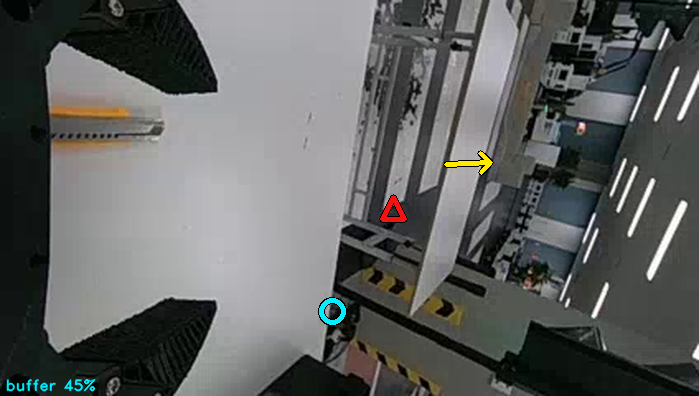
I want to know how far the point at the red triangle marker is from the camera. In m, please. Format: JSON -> {"result_m": 2.94}
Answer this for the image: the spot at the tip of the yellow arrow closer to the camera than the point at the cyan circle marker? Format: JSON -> {"result": false}
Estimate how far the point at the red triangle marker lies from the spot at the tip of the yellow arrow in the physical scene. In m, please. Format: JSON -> {"result_m": 3.90}
